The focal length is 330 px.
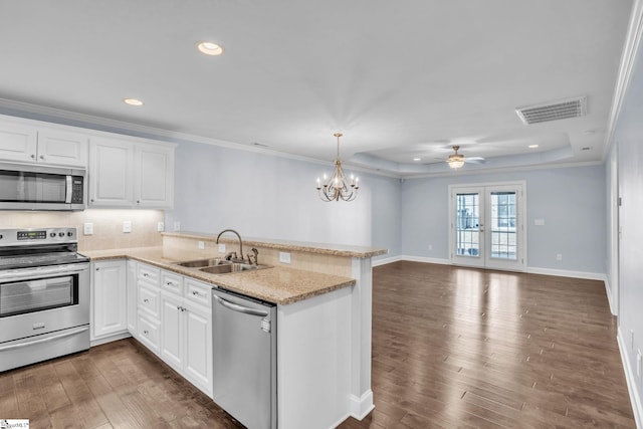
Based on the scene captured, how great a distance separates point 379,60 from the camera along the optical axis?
2467 mm

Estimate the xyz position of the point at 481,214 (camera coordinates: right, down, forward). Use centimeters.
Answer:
(390, 0, 804)

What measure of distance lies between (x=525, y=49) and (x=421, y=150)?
3979mm

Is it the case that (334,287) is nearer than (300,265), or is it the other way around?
(334,287)

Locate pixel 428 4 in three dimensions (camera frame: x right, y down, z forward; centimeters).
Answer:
(59, -115, 181)

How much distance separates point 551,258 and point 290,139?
20.4 ft

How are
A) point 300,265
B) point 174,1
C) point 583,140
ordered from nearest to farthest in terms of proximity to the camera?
point 174,1, point 300,265, point 583,140

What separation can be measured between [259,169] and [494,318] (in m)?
4.15

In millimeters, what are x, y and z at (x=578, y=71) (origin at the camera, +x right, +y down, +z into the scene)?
(2051, -1140, 2643)

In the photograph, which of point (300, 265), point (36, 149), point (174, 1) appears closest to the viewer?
point (174, 1)

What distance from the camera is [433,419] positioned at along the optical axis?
2189 millimetres

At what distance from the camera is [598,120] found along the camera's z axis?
3895 millimetres

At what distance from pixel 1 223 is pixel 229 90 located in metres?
2.63

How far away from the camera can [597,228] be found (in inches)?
261

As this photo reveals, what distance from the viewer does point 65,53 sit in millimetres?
2369

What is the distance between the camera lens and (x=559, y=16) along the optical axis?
192 centimetres

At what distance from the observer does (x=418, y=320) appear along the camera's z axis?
4152 mm

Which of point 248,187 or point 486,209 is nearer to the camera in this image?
point 248,187

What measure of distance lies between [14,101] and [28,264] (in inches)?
67.2

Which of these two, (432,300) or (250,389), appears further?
(432,300)

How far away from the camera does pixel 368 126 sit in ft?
14.0

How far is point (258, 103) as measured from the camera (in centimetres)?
344

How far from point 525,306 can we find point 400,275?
2.65m
